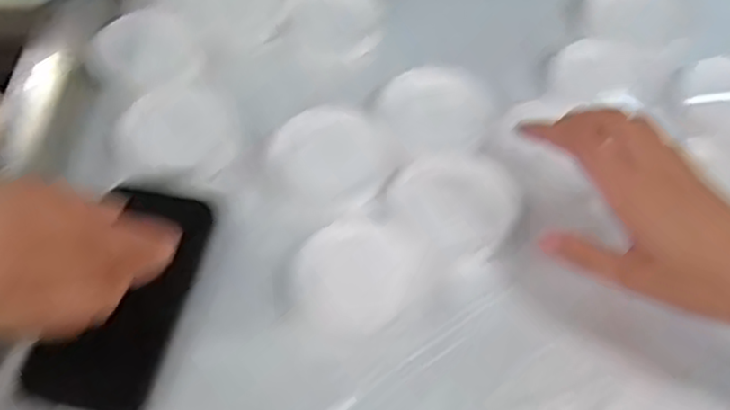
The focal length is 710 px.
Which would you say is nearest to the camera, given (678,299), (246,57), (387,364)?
(678,299)

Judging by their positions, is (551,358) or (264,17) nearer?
(551,358)

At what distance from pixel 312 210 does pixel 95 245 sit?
0.15 metres

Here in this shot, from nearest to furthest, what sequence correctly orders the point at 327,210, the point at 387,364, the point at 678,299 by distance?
1. the point at 678,299
2. the point at 387,364
3. the point at 327,210

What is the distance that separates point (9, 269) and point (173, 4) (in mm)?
292

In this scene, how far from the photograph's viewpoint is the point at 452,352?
1.347ft

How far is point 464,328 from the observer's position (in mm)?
419

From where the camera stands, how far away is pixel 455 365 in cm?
40.6

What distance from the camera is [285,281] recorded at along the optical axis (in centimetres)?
42.9

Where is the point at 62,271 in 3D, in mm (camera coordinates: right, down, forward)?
(-147, 33, 348)

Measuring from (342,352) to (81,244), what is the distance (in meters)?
0.15

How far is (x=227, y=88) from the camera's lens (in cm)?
52.8

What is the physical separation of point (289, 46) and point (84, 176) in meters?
0.18

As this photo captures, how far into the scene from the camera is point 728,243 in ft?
1.11

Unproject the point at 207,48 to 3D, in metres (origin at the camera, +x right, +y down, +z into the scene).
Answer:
(-0.121, -0.120, 0.548)

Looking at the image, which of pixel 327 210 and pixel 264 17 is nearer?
pixel 327 210

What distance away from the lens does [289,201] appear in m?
0.46

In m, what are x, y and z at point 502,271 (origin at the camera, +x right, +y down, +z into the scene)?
(0.085, 0.041, 0.439)

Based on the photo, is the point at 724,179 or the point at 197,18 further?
the point at 197,18

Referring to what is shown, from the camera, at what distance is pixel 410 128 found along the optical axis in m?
0.49

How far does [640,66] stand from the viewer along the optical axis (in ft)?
1.74

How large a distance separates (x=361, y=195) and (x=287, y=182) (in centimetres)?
4.9

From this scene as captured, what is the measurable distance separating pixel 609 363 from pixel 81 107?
0.39 meters
